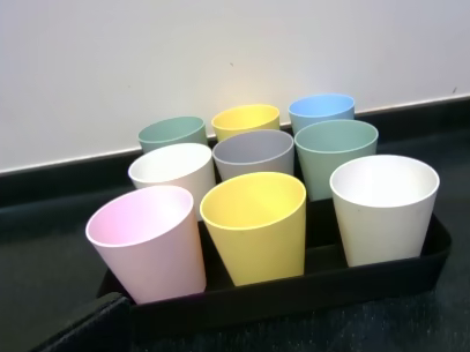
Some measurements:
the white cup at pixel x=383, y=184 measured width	0.065 meters
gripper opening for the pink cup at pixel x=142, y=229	0.065 meters
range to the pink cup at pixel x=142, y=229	0.286 meters
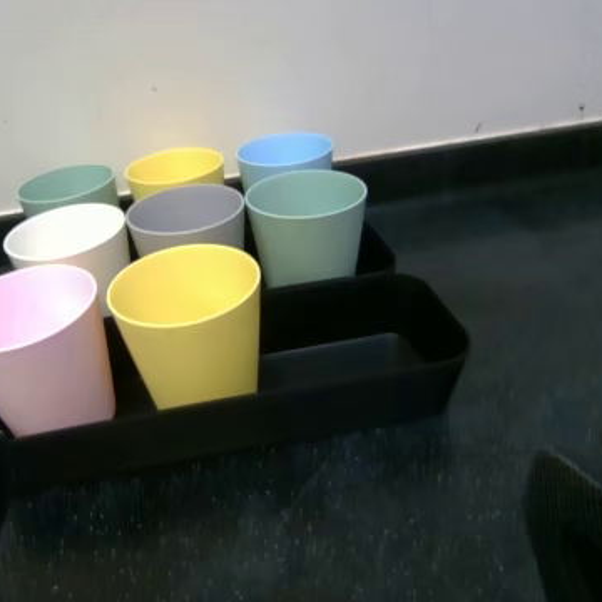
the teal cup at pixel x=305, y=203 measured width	0.065 meters
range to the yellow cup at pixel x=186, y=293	0.293 meters
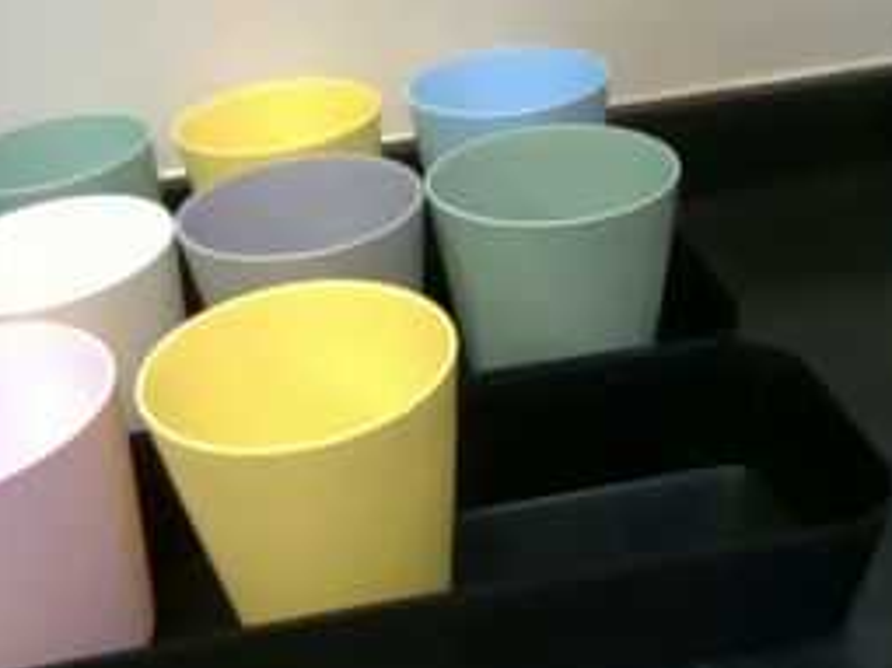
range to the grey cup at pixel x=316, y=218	0.361 meters
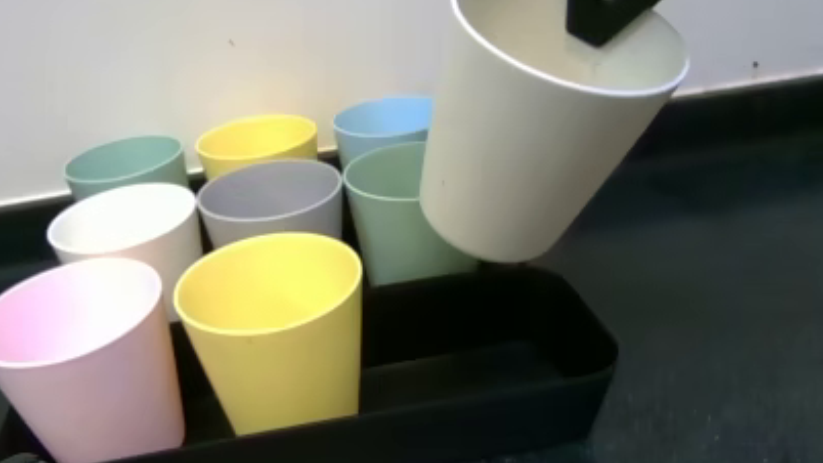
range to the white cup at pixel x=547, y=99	0.192 meters
